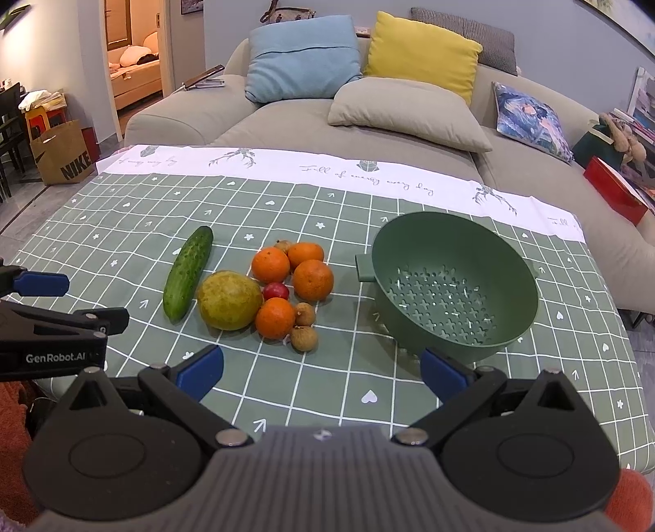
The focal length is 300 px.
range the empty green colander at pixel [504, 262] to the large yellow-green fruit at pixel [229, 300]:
12.6 inches
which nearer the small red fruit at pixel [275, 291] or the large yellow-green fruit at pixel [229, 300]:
The large yellow-green fruit
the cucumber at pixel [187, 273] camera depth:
13.3 inches
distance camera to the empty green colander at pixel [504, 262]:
13.1 inches
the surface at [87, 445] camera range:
1.7 inches
